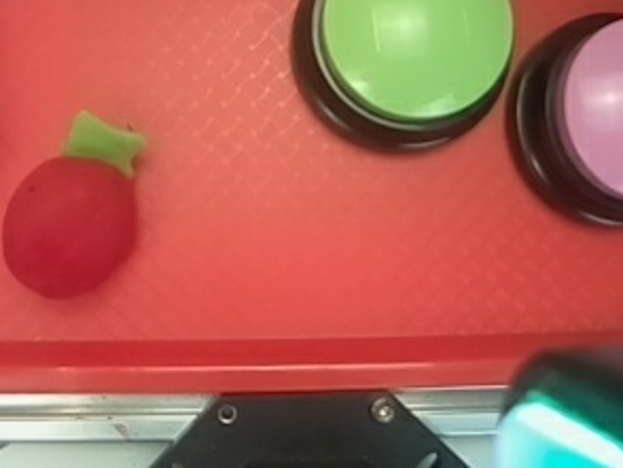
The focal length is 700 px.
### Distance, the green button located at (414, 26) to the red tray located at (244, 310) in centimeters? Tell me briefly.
Looks like 12.9 centimeters.

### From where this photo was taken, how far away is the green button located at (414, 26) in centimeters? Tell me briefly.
About 26.3 centimeters from the camera.

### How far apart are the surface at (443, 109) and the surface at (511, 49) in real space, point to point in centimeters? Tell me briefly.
Estimated: 3.6 centimeters.

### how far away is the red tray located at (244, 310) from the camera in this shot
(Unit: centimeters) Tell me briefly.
The red tray located at (244, 310) sits about 28.4 centimeters away.

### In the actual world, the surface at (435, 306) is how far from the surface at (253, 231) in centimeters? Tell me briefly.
~8.1 centimeters

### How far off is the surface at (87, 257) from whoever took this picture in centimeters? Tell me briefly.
25.0 centimeters, roughly.

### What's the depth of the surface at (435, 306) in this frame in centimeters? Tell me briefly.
Approximately 29.3 centimeters.

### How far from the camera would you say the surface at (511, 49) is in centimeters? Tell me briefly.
Approximately 26.9 centimeters.

